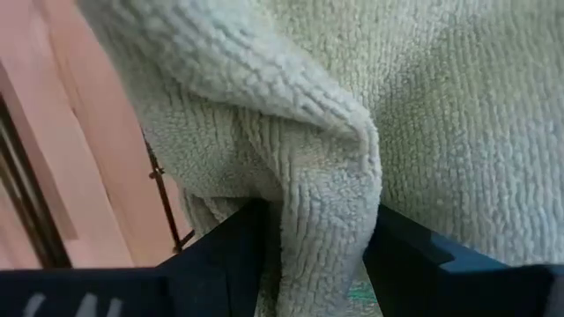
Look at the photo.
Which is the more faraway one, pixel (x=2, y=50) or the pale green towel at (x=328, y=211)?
Pixel (x=2, y=50)
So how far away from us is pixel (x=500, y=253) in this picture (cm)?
9.9 cm
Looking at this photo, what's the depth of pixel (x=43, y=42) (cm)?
17.3 cm
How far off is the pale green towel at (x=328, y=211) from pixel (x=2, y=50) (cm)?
22.8 cm
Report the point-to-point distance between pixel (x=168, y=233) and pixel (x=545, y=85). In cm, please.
21.4 cm
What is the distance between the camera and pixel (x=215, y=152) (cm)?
8.4 cm
